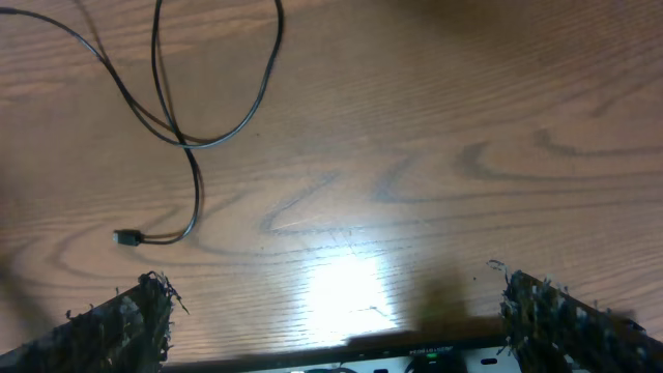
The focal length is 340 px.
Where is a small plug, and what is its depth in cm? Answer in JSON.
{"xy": [127, 237], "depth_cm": 42.0}
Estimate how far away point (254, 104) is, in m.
0.382
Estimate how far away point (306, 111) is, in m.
0.374
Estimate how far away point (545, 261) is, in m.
0.344
